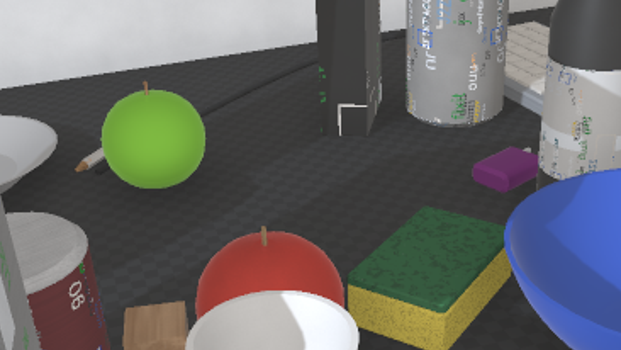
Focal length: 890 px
(1) Quick one: depth of point x=387, y=129?
Solution: Approximately 76 centimetres.
(2) What distance separates point x=27, y=187 from the camera?
Solution: Approximately 69 centimetres.
(3) Which one is closer to the lens, point x=112, y=315 or point x=218, y=349, in this image?
Solution: Point x=218, y=349.
(4) I need the actual distance from point x=275, y=313 to point x=557, y=267, not the on-screen one.
Solution: Approximately 21 centimetres.
(5) For this photo, is point x=275, y=313 or point x=426, y=325 closer to the camera?
Solution: Point x=275, y=313.
(6) Please tell me the depth of point x=557, y=267 as seen from the camera.
Solution: Approximately 51 centimetres.
(7) Work out how far point x=27, y=187 is from point x=112, y=315.
Solution: Approximately 21 centimetres.
